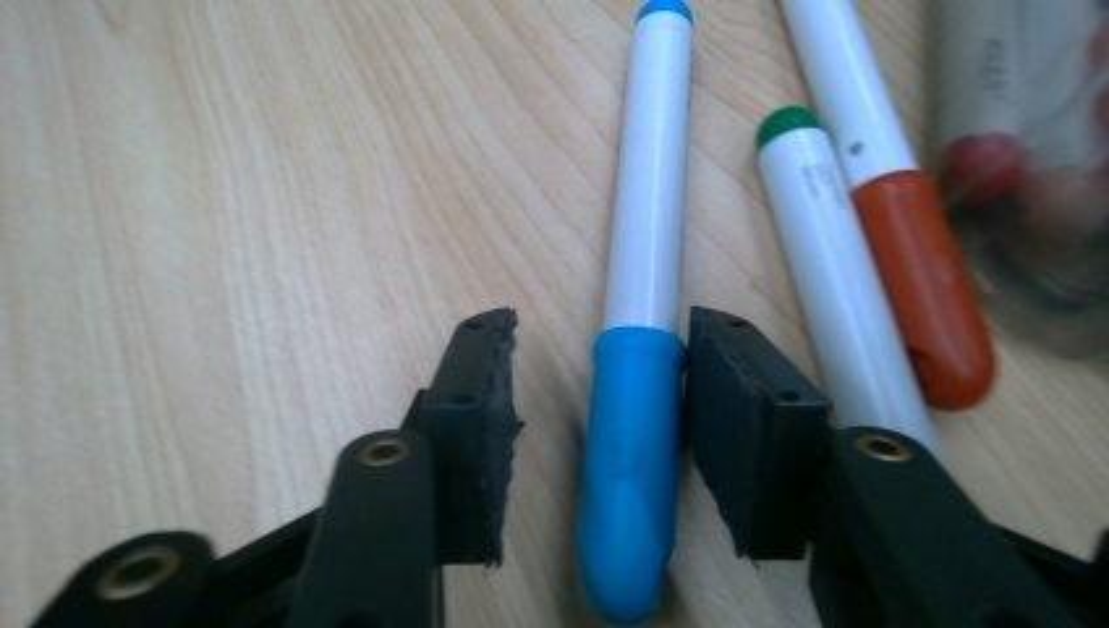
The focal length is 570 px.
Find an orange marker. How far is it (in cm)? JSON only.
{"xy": [895, 192], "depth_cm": 11.4}
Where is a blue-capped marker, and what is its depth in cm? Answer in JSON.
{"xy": [629, 501], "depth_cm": 8.9}
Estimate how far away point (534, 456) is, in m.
0.11
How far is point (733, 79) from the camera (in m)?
0.14
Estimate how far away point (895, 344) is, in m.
0.10
